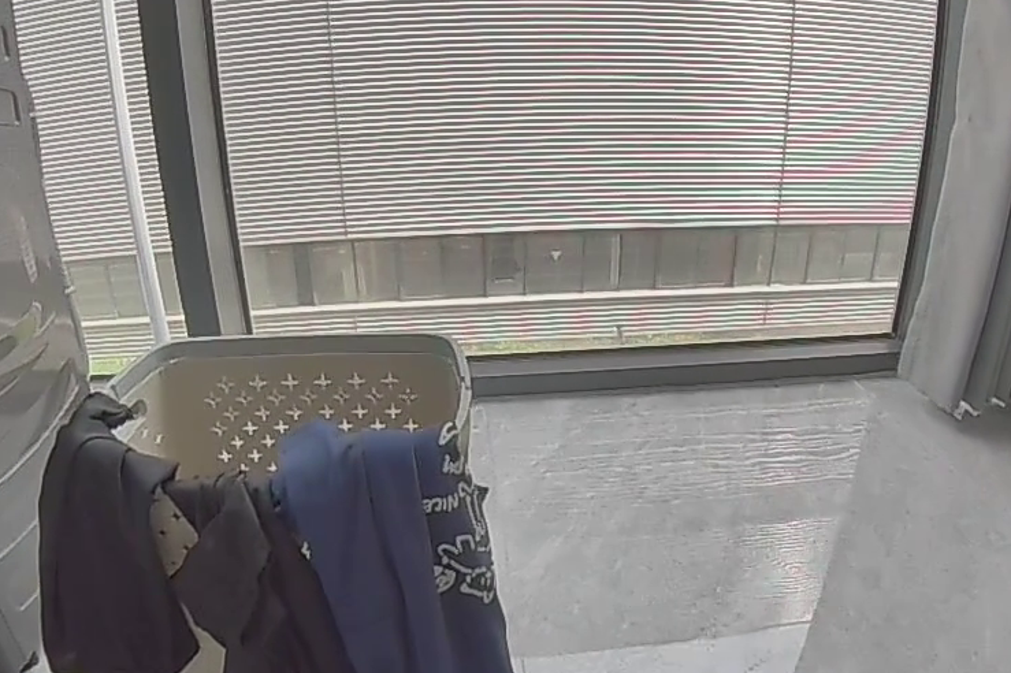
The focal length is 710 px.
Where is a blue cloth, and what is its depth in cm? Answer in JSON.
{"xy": [387, 510], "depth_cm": 56.9}
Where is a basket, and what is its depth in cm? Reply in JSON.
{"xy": [214, 401], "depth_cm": 84.3}
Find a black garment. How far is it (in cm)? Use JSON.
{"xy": [251, 584], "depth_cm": 56.7}
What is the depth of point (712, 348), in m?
1.476
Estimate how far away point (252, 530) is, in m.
0.567
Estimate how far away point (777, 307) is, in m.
1.468
